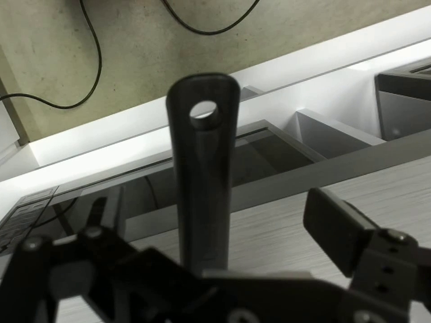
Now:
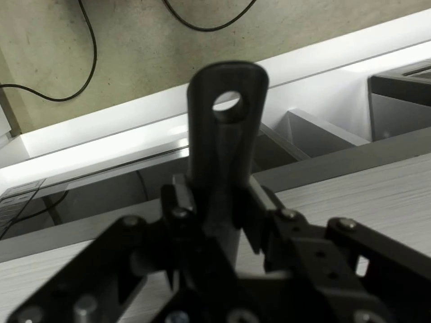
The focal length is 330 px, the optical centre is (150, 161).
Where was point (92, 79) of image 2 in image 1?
[98, 86]
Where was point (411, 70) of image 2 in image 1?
[418, 67]
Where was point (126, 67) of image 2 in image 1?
[131, 73]
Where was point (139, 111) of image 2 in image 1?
[145, 116]
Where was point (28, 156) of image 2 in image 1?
[37, 165]
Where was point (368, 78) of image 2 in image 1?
[375, 76]
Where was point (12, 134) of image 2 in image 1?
[20, 143]
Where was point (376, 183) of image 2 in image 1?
[395, 181]
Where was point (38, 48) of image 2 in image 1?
[43, 58]
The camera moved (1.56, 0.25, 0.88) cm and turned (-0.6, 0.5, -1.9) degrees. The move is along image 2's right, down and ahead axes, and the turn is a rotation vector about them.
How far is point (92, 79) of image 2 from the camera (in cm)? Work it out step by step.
Match in image 1: (98, 86)
Lens distortion: small
Corrected for the turn = (98, 86) rotated by (0.6, -0.5, 1.9) degrees = (97, 81)
Parallax in x = 97 - 92 = 5 px, too small to triangulate
Estimated depth ≈ 116.6 cm
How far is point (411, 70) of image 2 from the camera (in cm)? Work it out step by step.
Match in image 1: (418, 67)
Lens distortion: small
Corrected for the turn = (418, 67) rotated by (0.6, -0.5, 1.9) degrees = (417, 73)
Parallax in x = 417 - 411 = 6 px, too small to triangulate
Estimated depth ≈ 54.3 cm
